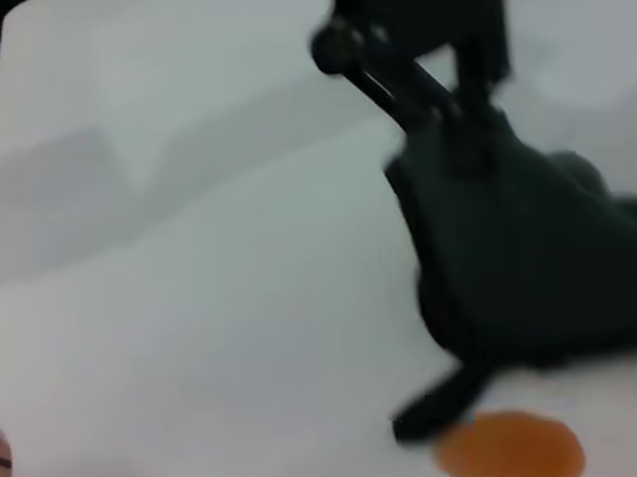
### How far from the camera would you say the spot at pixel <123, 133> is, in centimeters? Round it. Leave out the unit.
54

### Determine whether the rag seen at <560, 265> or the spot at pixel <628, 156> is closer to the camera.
rag seen at <560, 265>

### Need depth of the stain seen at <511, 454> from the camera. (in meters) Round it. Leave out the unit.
0.33

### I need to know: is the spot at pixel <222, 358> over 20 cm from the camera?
Yes.

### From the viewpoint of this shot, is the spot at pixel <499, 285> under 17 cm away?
No.

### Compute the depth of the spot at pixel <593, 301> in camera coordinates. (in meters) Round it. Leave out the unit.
0.35

